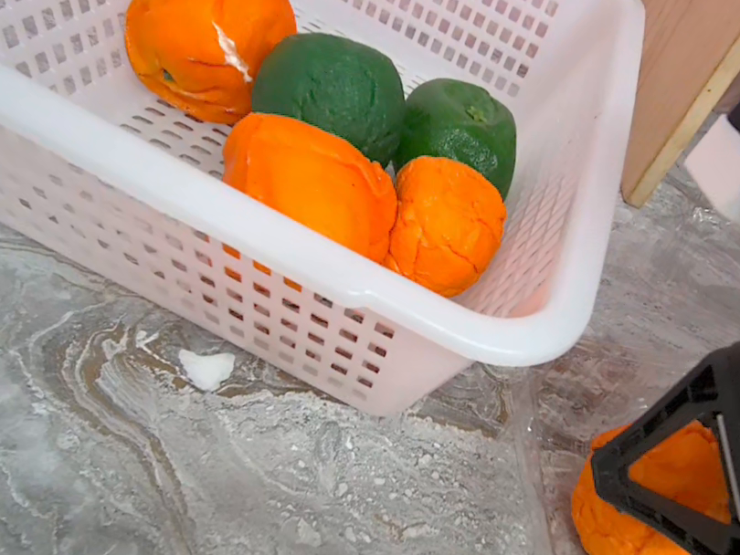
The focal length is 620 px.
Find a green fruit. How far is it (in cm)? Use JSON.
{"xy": [324, 81], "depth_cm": 26.8}
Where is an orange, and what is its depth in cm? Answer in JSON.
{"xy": [208, 13], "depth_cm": 27.7}
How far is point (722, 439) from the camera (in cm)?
16.9
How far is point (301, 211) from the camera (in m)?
0.230
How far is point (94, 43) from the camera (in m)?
0.292
